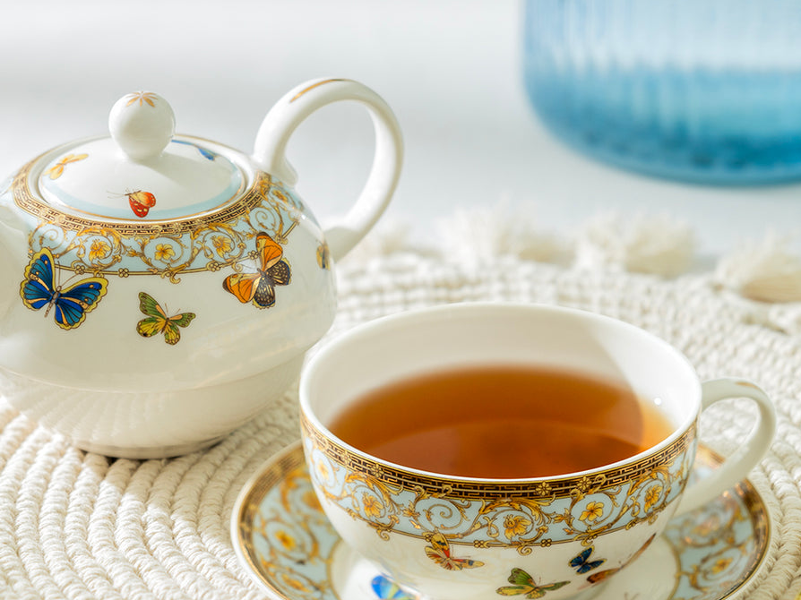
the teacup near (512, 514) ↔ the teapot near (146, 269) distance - 0.146 m.
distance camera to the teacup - 0.514 m.
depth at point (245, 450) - 0.649 m.
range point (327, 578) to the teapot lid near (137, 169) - 0.144 m.
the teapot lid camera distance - 0.608 m.
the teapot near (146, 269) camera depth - 0.586 m.
